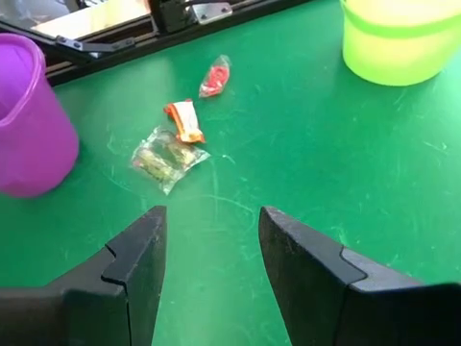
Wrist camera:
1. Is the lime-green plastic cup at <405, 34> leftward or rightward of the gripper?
To center on the lime-green plastic cup at <405, 34>, the arm must translate right.
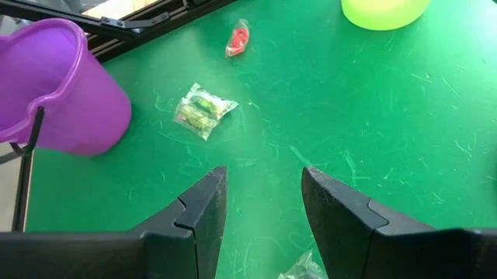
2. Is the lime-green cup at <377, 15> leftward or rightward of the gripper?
To center on the lime-green cup at <377, 15>, the arm must translate right.
